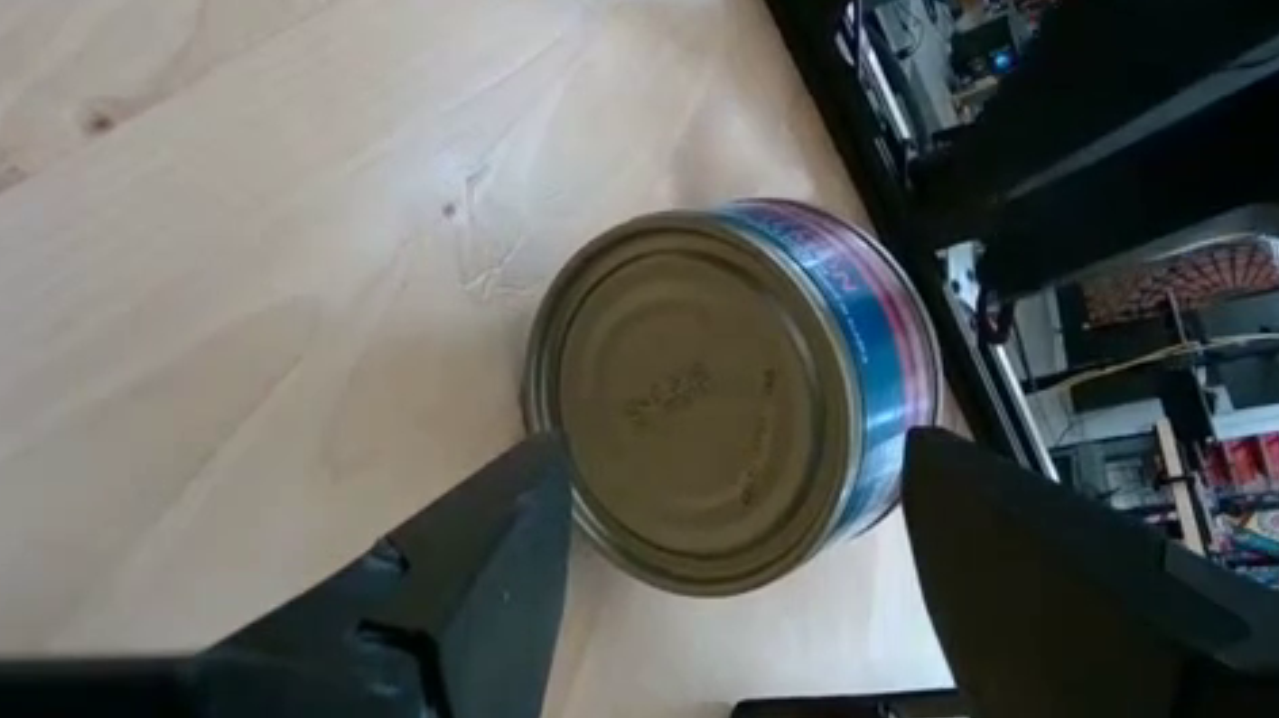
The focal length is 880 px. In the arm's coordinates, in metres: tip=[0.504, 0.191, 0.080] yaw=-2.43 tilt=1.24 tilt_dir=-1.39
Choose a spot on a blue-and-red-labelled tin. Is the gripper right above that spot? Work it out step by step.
Blue-and-red-labelled tin: pixel (732, 375)
Spot straight below the gripper: (330, 575)
Error right in the picture: about 0.037 m
Error up in the picture: about 0.037 m
Picture right, in the arm's axes = (cos(yaw), sin(yaw)) = (cos(-2.43), sin(-2.43)) = (-0.757, -0.653)
Picture up, in the arm's axes = (-sin(yaw), cos(yaw)) = (0.653, -0.757)
Move = error right * picture right + error up * picture up = 0.037 * (-0.757, -0.653) + 0.037 * (0.653, -0.757) = (-0.004, -0.052) m
Goal = tip + move = (0.504, 0.191) + (-0.004, -0.052) = (0.500, 0.139) m
Length of the move = sqrt((-0.004)^2 + (-0.052)^2) = 0.052 m
Lined up (within 0.02 m)? 0.052 >= 0.02, so no
